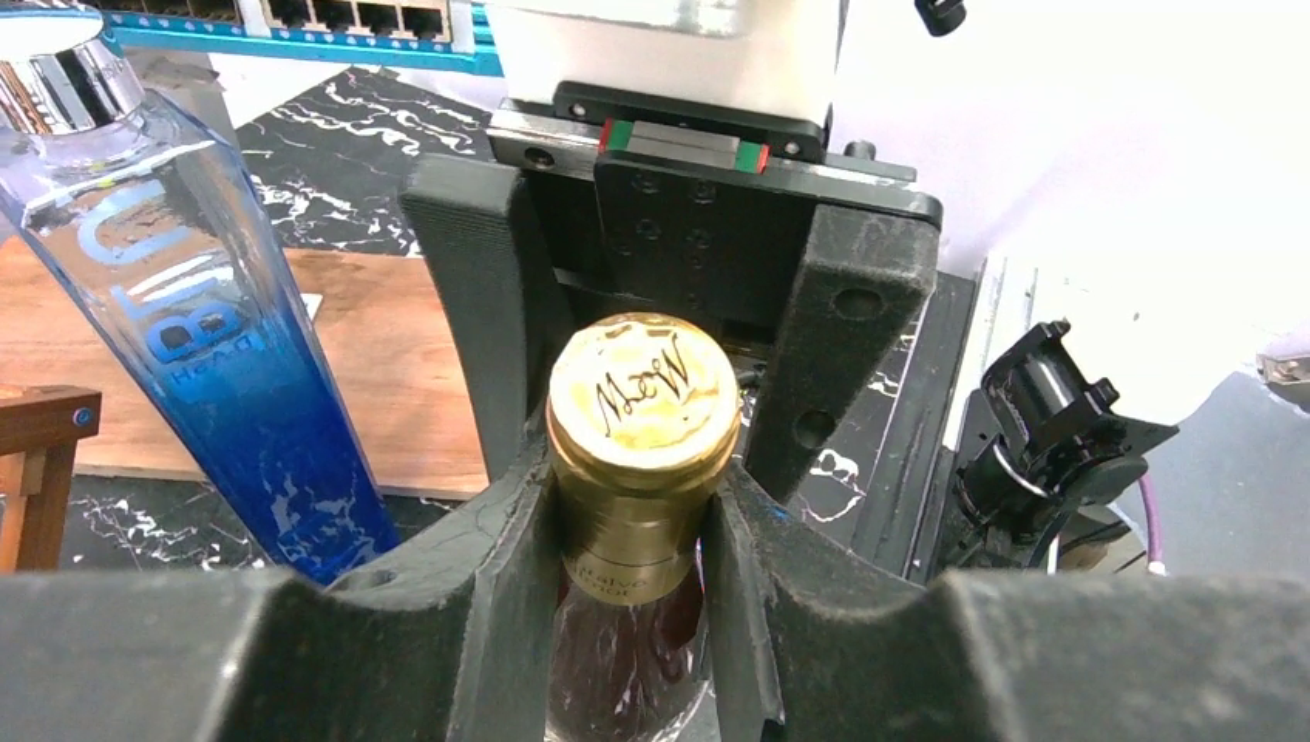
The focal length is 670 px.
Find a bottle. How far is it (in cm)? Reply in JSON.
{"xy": [128, 201], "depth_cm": 18.7}
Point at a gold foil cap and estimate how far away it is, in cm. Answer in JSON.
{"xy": [643, 408], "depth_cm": 9.9}
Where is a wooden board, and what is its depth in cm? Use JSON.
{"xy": [379, 323], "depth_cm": 51.5}
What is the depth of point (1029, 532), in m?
0.428
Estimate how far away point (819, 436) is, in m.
0.138
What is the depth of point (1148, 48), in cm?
48.8
